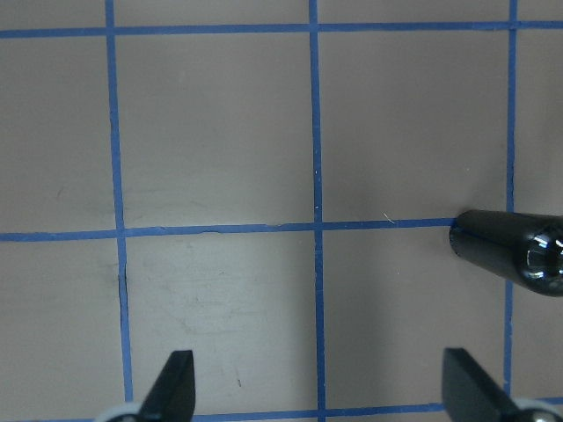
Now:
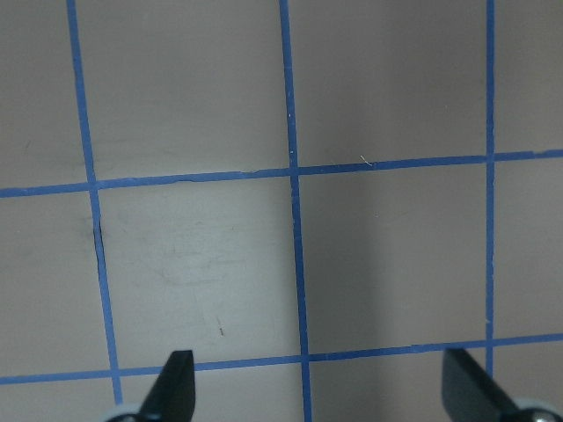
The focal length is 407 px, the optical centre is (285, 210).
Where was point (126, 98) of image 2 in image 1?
[159, 151]
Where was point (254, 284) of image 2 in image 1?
[274, 336]
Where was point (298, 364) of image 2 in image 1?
[315, 418]
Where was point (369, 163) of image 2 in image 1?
[392, 221]
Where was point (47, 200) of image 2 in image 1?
[75, 245]
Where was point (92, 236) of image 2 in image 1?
[117, 283]
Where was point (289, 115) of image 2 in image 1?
[316, 172]
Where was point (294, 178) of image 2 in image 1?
[318, 233]
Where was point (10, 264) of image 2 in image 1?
[34, 307]
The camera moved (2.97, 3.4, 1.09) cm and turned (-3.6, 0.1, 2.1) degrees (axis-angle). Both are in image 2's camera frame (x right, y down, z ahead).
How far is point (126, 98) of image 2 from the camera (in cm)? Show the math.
Match in image 1: (159, 151)
Lens distortion: small
Corrected for the turn = (159, 151) rotated by (3.6, -0.1, -2.1) degrees = (154, 129)
Disparity in y = 129 - 98 = 31 px
Pixels from centre = 129 - 210 = -81 px
Depth = (focal length * move down - pixels from centre * move ahead) / disparity = (407 * 3.4 - (-81) * 1.09) / 31 = (1383.8 - (-88.29)) / 31 = 1472.09 / 31 = 47.5 cm
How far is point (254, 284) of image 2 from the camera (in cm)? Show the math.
Match in image 1: (274, 336)
Lens distortion: small
Corrected for the turn = (274, 336) rotated by (3.6, -0.1, -2.1) degrees = (278, 309)
Disparity in y = 309 - 284 = 25 px
Pixels from centre = 309 - 210 = 99 px
Depth = (focal length * move down - pixels from centre * move ahead) / disparity = (407 * 3.4 - 99 * 1.09) / 25 = (1383.8 - 107.91) / 25 = 1275.89 / 25 = 51.0 cm
